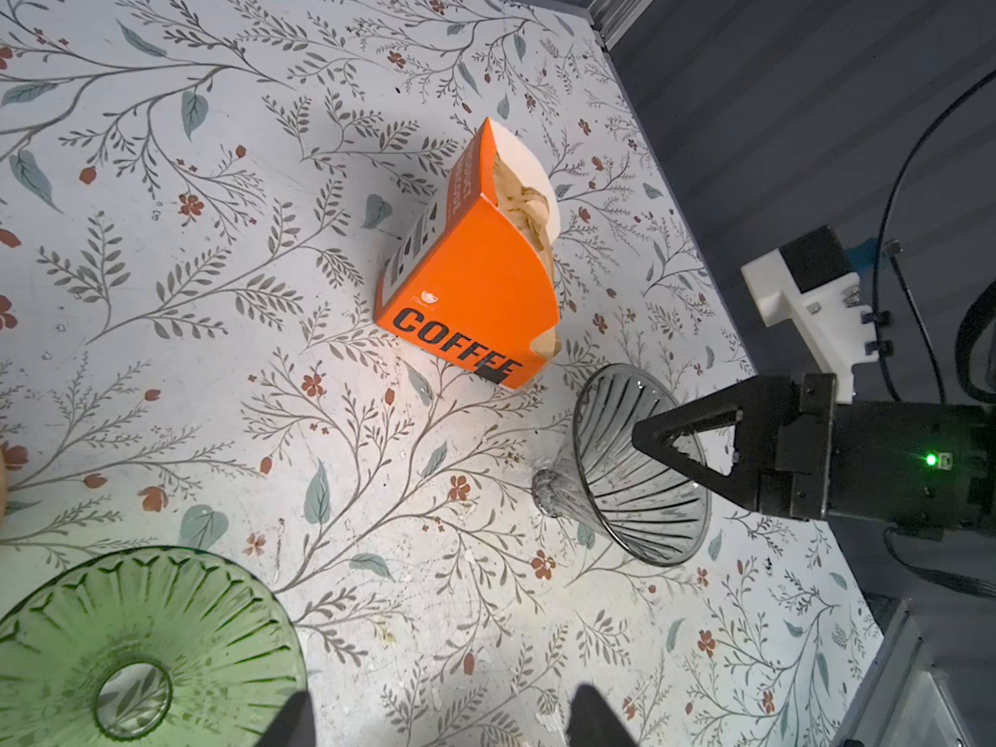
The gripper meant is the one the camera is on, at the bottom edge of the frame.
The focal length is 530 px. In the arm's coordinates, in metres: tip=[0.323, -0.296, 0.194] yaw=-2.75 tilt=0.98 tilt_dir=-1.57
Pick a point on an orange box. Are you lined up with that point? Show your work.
Orange box: pixel (470, 289)
Where the gripper would land if it went straight down: (238, 688)
Error right in the picture ≈ 0.084 m
Error up in the picture ≈ 0.185 m
Picture right, in the arm's axes = (cos(yaw), sin(yaw)) = (cos(-2.75), sin(-2.75)) = (-0.924, -0.382)
Picture up, in the arm's axes = (-sin(yaw), cos(yaw)) = (0.382, -0.924)
Move = error right · picture right + error up · picture up = 0.084 · (-0.924, -0.382) + 0.185 · (0.382, -0.924) = (-0.007, -0.203) m
Goal = tip + move = (0.323, -0.296) + (-0.007, -0.203) = (0.316, -0.499) m
Length of the move = √((-0.007)² + (-0.203)²) = 0.203 m
Lined up (within 0.02 m)? 0.203 ≥ 0.02, so no
